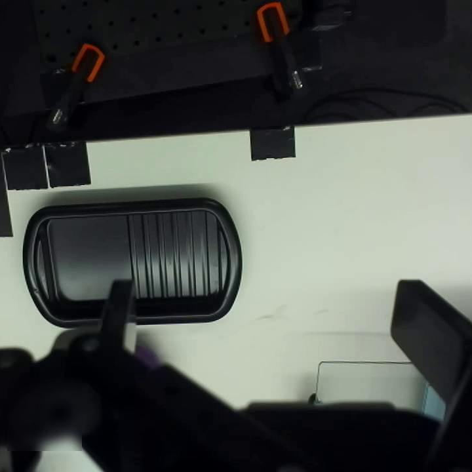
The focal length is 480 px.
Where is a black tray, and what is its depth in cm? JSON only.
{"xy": [161, 243], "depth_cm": 58.1}
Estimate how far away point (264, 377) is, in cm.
62.8
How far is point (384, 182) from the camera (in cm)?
54.9
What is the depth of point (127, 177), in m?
0.569
